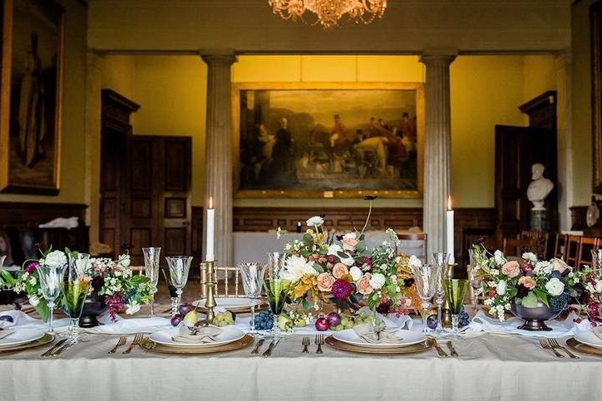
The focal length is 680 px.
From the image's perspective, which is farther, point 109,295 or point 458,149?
point 458,149

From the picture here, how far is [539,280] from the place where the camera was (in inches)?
96.3

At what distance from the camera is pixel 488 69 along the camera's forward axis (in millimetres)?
11671

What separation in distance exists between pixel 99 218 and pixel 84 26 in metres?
2.87

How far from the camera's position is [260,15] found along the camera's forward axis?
8.93 m

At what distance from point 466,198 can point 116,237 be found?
5884 mm

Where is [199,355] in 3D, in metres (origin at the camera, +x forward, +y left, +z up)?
(2.10, 0.31, -0.47)

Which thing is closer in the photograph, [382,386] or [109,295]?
[382,386]

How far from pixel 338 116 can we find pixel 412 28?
2.98 meters

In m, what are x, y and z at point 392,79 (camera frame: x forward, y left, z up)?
(11.64, -1.58, 2.08)

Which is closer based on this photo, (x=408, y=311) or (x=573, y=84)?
(x=408, y=311)

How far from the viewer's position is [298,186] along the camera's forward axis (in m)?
11.5

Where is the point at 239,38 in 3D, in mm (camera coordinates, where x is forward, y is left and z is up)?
(8963, 802, 2131)

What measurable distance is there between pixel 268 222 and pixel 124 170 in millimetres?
2521

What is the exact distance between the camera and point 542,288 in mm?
2443

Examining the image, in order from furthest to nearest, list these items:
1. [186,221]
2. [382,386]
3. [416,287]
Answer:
[186,221]
[416,287]
[382,386]

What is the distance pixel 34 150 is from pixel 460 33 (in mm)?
5400

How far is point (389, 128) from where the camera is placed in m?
11.5

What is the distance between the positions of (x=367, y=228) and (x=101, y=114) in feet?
14.6

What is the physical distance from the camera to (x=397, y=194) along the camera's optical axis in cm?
1145

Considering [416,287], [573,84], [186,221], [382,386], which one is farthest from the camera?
[186,221]

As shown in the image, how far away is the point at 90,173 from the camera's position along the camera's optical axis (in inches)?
356

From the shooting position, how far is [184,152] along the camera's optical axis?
11164 millimetres
